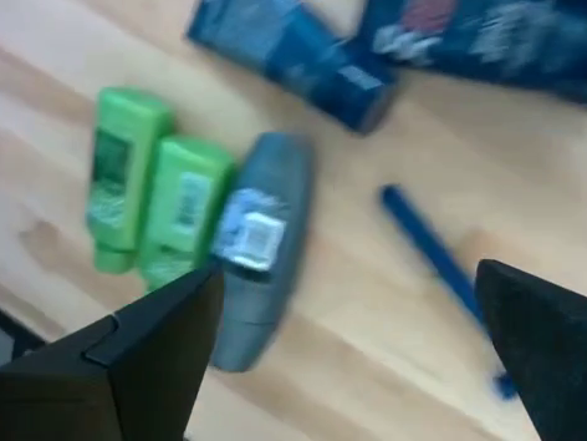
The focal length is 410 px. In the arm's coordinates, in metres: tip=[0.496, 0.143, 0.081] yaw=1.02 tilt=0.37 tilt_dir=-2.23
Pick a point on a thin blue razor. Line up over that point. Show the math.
Thin blue razor: pixel (450, 270)
Going straight down, the gripper lands at: (409, 206)
Offset right in the image ≈ 0.020 m
Offset up in the image ≈ -0.027 m
Image right, in the arm's axes = (cos(yaw), sin(yaw)) = (cos(1.02), sin(1.02)) = (0.523, 0.852)
Image up, in the arm's axes = (-sin(yaw), cos(yaw)) = (-0.852, 0.523)
Move = offset right * image right + offset up * image up = 0.020 * (0.523, 0.852) + (-0.027) * (-0.852, 0.523) = (0.033, 0.003) m
New position = tip + move = (0.496, 0.143) + (0.033, 0.003) = (0.529, 0.146) m
Distance to move = sqrt(0.033^2 + 0.003^2) = 0.033 m
Lined up before the move (within 0.02 m)? 0.033 >= 0.02, so no
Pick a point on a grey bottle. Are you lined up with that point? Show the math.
Grey bottle: pixel (251, 263)
Going straight down, the gripper lands at: (409, 206)
Offset right in the image ≈ -0.064 m
Offset up in the image ≈ -0.026 m
Image right, in the arm's axes = (cos(yaw), sin(yaw)) = (cos(1.02), sin(1.02)) = (0.523, 0.852)
Image up, in the arm's axes = (-sin(yaw), cos(yaw)) = (-0.852, 0.523)
Move = offset right * image right + offset up * image up = -0.064 * (0.523, 0.852) + (-0.026) * (-0.852, 0.523) = (-0.011, -0.068) m
New position = tip + move = (0.496, 0.143) + (-0.011, -0.068) = (0.485, 0.075) m
Distance to move = sqrt((-0.011)^2 + (-0.068)^2) = 0.069 m
Lined up (within 0.02 m)? 0.069 >= 0.02, so no
